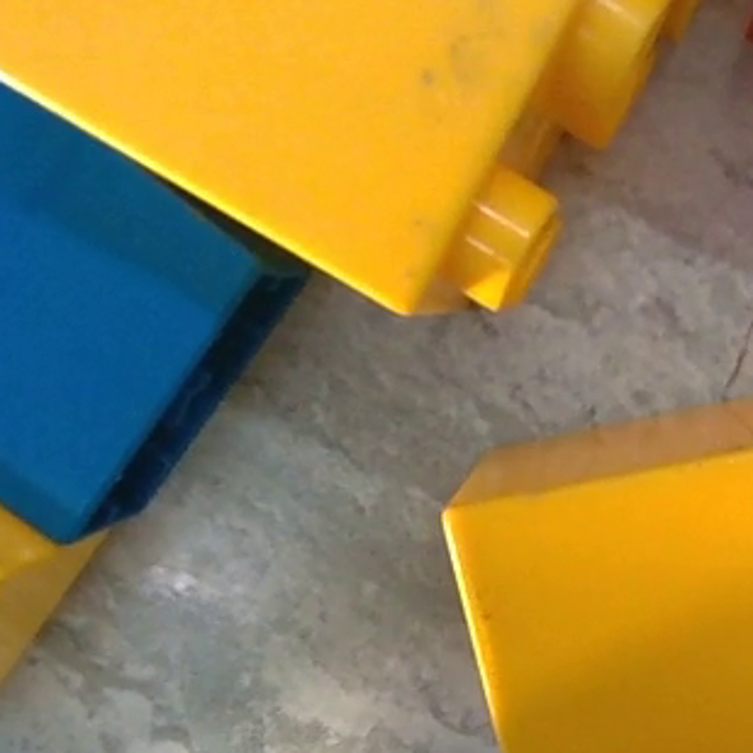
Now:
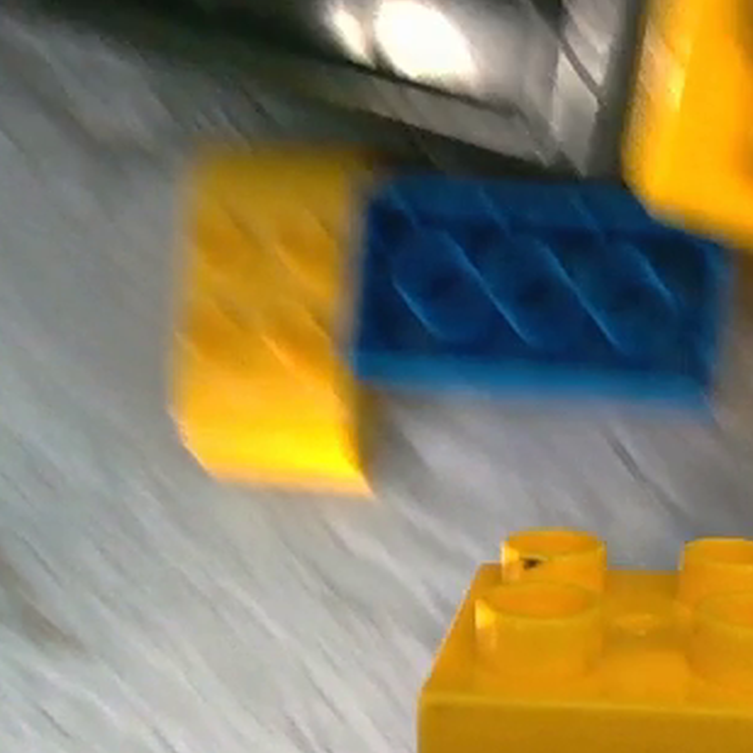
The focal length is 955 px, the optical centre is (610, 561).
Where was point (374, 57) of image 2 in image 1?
out of view
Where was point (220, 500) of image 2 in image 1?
out of view
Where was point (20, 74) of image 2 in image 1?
out of view
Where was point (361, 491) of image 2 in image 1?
out of view
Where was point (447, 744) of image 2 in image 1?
moved
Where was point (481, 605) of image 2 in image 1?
moved
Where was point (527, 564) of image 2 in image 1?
moved
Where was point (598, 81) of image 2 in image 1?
out of view
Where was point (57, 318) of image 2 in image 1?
out of view
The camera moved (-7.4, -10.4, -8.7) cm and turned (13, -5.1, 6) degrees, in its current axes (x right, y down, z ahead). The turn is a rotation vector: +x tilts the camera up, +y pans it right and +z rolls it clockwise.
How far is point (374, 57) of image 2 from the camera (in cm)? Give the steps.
Match in image 1: out of view, so can't triangulate
Estimated depth ~ 15.2 cm
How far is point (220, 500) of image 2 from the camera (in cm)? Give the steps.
Match in image 1: out of view, so can't triangulate
Estimated depth ~ 18.8 cm
